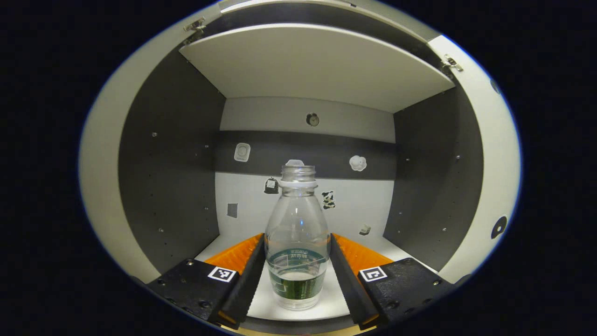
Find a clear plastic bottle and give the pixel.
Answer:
(297,234)

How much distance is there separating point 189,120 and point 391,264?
336 mm

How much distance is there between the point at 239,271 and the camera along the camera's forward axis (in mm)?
73

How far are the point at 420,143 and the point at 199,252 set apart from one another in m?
0.579

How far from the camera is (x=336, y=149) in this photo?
1.143 ft

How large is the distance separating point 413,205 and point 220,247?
0.487 meters

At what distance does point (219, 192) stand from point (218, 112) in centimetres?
22.4

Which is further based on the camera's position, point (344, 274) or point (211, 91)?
point (211, 91)

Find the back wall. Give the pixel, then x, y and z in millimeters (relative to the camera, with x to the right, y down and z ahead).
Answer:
[359,205], at (161, 103, 355)

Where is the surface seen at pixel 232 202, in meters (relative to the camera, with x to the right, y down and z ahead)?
(-0.158, 0.087, 0.329)

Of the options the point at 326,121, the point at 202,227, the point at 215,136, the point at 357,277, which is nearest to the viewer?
the point at 357,277

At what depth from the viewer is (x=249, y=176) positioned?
33.1 centimetres

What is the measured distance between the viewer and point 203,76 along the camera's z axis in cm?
19.4

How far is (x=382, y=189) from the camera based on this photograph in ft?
1.180

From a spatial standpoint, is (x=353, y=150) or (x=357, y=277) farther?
(x=353, y=150)

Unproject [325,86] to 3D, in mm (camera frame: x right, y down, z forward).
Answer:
(61, -212, 276)

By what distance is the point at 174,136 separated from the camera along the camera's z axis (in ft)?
0.554

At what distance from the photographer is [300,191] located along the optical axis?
109 mm

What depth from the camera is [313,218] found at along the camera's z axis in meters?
0.110
